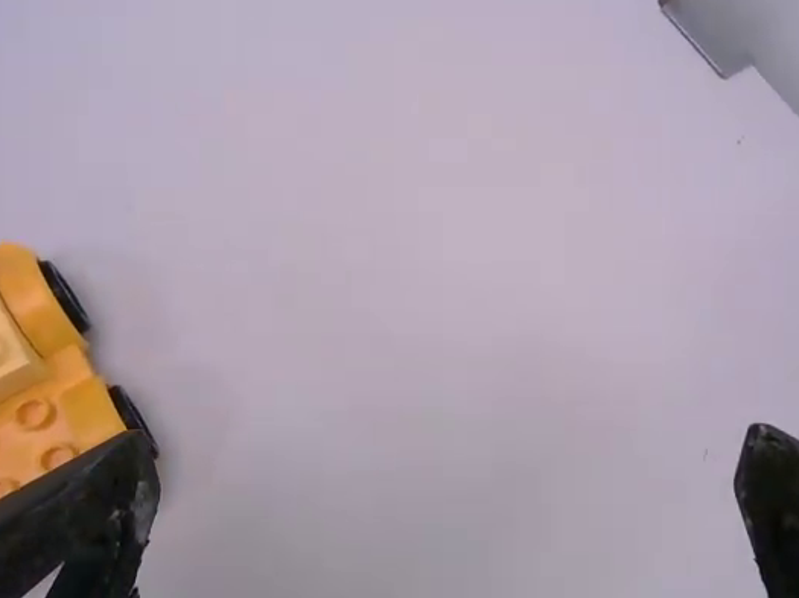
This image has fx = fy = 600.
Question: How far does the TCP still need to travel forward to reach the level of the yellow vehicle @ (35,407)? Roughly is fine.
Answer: About 7 centimeters, forward only.

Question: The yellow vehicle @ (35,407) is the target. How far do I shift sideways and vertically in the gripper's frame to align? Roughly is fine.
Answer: The gripper should go 12 centimeters left and 5 centimeters down.

